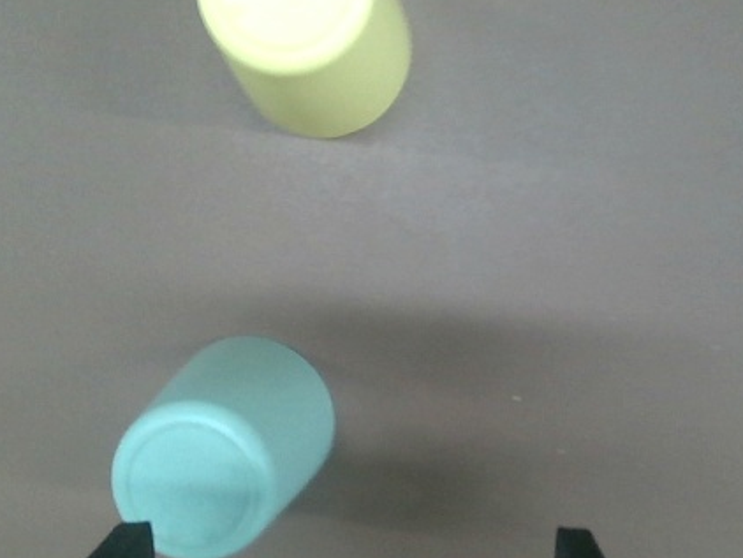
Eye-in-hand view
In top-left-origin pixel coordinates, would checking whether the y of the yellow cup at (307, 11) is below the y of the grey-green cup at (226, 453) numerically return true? yes
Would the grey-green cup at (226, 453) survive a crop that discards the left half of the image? no
